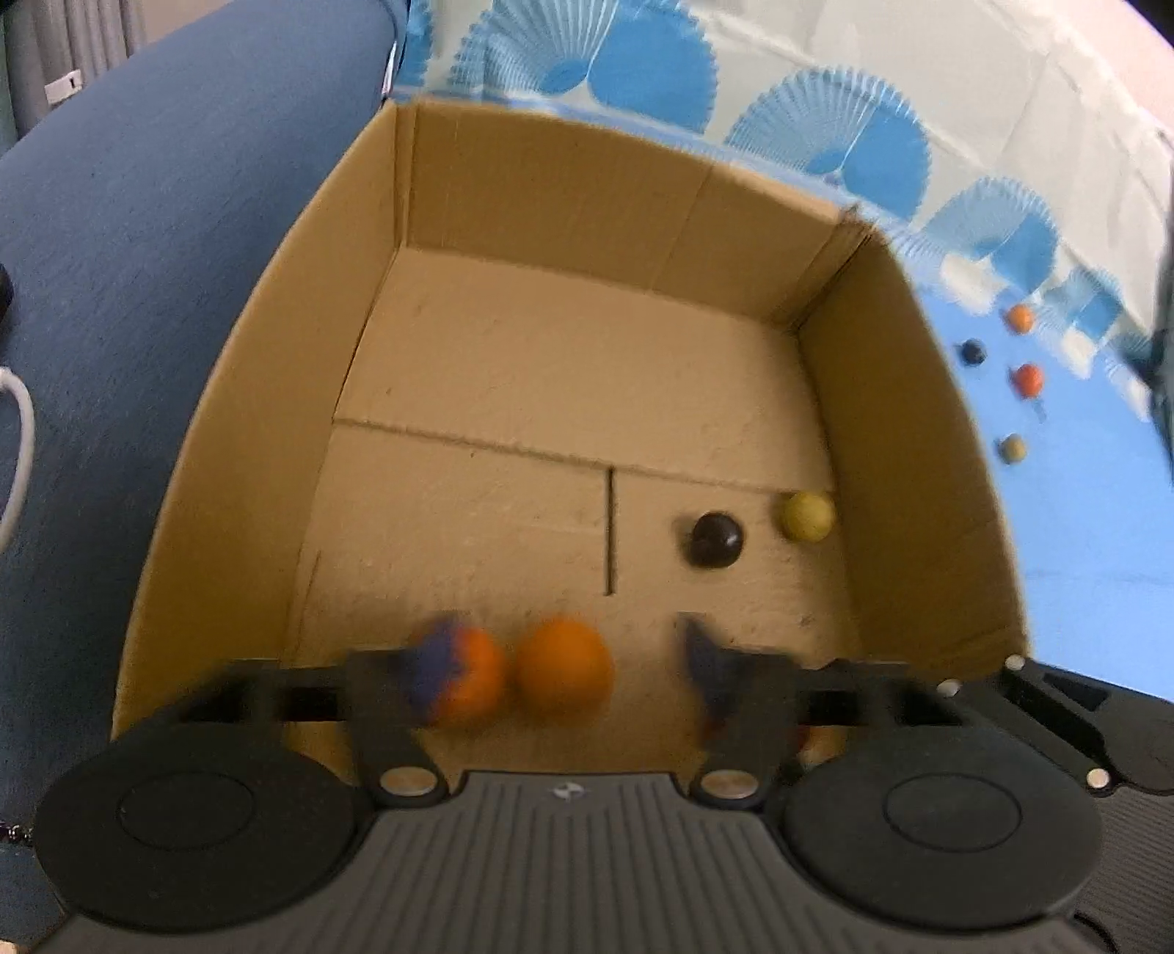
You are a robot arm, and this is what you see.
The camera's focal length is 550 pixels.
Query: To get the yellowish fruit seen at (805, 514) out of the picture by the longest sideways route, do I slide it right or left?
Result: left
Query: If the camera pans steadily, which direction, right or left, keeps the yellowish fruit seen at (805, 514) in view the longest?
Result: right
